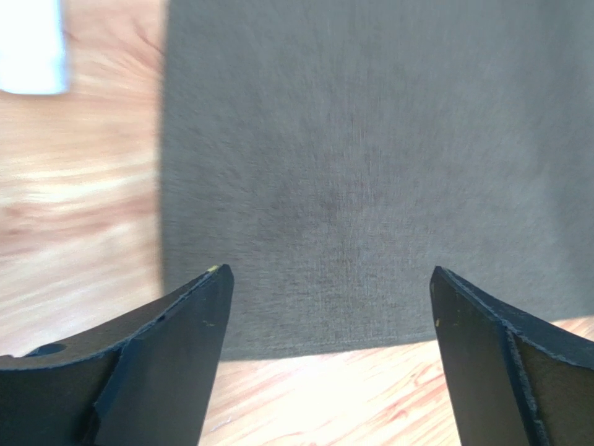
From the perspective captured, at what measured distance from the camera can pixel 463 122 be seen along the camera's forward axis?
0.345 metres

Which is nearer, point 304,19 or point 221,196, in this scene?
point 221,196

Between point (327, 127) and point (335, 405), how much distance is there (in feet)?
0.666

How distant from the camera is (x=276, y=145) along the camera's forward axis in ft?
0.943

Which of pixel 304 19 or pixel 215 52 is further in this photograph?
pixel 304 19

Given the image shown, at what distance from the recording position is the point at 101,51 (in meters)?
0.256

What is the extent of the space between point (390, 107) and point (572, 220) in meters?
0.232

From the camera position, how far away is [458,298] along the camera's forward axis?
0.114 m

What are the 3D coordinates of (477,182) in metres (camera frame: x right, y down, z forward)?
(0.161, -0.036, 0.346)

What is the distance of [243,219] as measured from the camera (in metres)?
0.276

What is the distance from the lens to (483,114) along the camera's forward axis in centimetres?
35.4

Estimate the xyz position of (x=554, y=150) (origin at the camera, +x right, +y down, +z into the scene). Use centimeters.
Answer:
(26.0, -7.4, 38.3)

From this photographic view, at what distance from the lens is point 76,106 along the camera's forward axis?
0.816 feet

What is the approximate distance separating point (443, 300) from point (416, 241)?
7.72 inches

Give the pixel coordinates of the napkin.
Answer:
[396, 167]

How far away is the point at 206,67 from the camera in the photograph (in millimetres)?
276

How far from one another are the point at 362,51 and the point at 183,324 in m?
0.279

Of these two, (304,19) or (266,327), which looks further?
(304,19)
